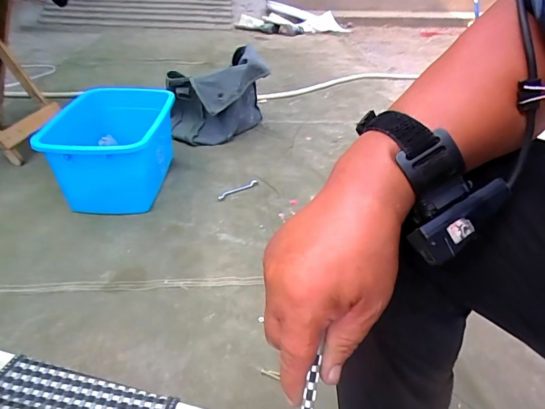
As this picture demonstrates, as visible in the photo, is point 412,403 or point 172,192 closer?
point 412,403

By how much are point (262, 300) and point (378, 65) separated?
1735 millimetres

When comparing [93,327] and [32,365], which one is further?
[93,327]

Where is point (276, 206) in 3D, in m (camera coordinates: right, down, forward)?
(0.011, 0.006, 1.061)

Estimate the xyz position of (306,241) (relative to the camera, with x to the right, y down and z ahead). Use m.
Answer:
(0.021, 0.023, 0.244)

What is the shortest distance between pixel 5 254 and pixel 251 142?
811 millimetres

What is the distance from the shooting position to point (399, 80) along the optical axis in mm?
1951

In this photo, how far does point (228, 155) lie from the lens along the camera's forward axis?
4.239 ft

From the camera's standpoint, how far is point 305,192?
43.73 inches

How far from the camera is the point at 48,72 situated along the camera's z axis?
203.9cm

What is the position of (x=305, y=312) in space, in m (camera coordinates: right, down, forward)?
(0.019, 0.064, 0.228)

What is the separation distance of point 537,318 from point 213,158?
42.70 inches

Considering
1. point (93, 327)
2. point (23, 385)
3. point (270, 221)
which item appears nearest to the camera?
point (23, 385)

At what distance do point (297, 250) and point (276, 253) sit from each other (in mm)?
17

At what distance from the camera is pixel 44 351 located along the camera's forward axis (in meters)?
0.669

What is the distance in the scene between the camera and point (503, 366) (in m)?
0.674

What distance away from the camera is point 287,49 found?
2326 mm

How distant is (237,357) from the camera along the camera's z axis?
2.212 feet

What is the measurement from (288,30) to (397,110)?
8.732 ft

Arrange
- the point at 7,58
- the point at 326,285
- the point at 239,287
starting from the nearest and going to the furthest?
the point at 326,285
the point at 239,287
the point at 7,58

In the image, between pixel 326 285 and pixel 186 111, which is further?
pixel 186 111

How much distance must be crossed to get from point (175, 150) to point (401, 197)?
1.128m

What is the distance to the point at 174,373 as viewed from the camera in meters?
0.649
